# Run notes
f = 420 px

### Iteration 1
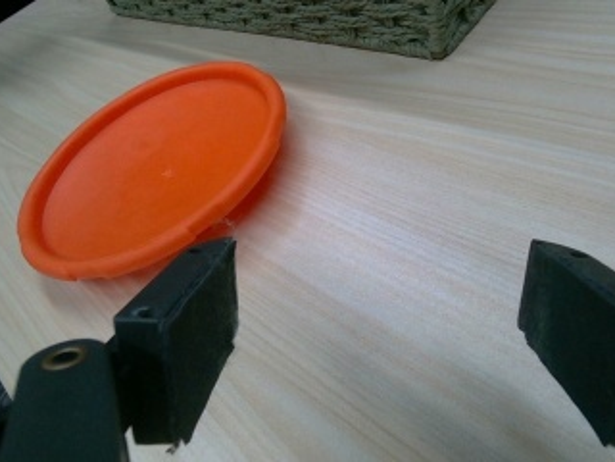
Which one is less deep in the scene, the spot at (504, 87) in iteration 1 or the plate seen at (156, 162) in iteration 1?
the spot at (504, 87) in iteration 1
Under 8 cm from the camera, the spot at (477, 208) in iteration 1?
no

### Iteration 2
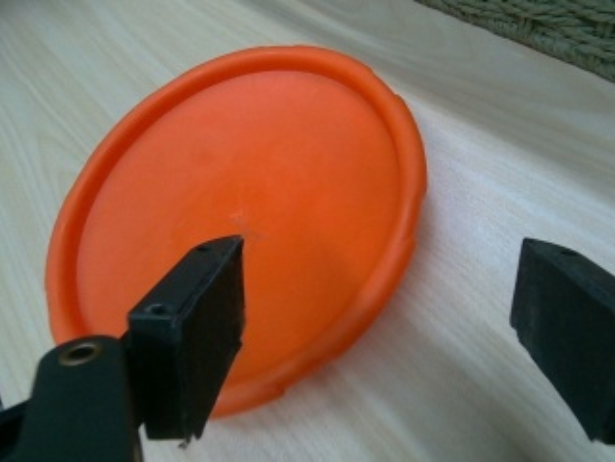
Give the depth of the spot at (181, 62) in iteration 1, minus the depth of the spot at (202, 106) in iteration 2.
13.3 cm

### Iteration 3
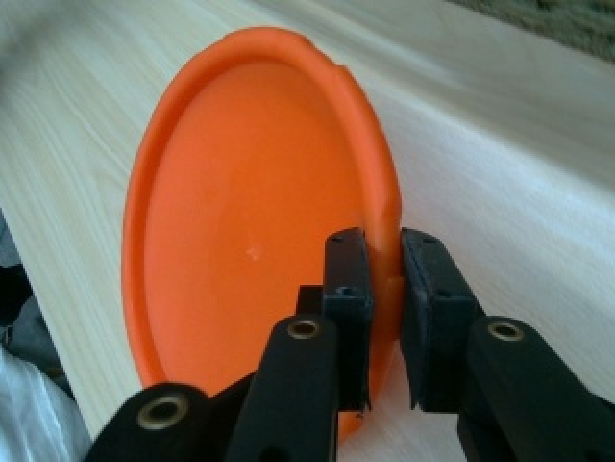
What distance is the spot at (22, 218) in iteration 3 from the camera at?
28.1 cm
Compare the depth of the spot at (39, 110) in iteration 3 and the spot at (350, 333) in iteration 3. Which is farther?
the spot at (39, 110) in iteration 3
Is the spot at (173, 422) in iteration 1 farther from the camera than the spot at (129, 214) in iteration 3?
no
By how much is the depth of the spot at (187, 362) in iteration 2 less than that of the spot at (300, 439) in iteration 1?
6.5 cm
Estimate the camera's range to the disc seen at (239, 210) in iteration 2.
17.1 cm
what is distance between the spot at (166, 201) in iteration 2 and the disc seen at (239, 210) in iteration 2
3.4 cm
